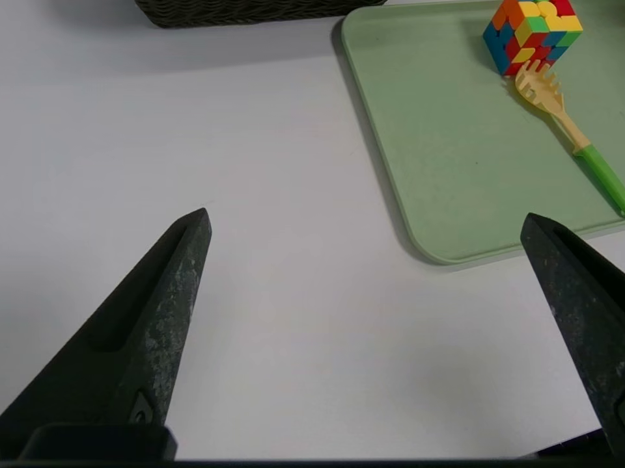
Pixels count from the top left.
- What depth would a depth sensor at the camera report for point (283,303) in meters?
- The distance between the camera and point (283,303) comes out to 0.304 m.
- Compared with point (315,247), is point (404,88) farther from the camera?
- Yes.
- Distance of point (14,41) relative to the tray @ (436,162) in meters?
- The actual distance between the tray @ (436,162) and point (14,41) is close to 0.370 m.
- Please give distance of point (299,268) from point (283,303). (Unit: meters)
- The segment joining point (299,268) and point (283,303) has a length of 0.029 m.
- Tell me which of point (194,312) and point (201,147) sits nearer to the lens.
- Between point (194,312) and point (201,147), the one closer to the camera is point (194,312).
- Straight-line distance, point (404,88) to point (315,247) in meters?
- Between point (404,88) and point (315,247), the distance is 0.181 m.
